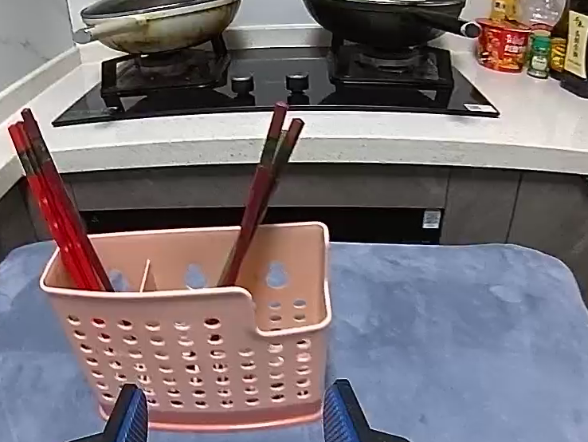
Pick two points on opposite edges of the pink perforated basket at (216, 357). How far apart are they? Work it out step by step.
True span ~ 17.6 cm
Opposite edges: (68, 336), (329, 323)
Span in the image = sqrt((329 - 68)**2 + (336 - 323)**2) = 261 px
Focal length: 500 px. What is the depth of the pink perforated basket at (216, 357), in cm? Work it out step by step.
Distance = focal length * true span / span in the image = 500 * 17.6 / 261 = 33.7 cm
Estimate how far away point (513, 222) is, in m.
0.703
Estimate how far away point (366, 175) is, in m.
0.692
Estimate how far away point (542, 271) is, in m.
0.476
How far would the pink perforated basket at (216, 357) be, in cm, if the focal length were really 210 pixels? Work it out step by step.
Distance = focal length * true span / span in the image = 210 * 17.6 / 261 = 14.2 cm
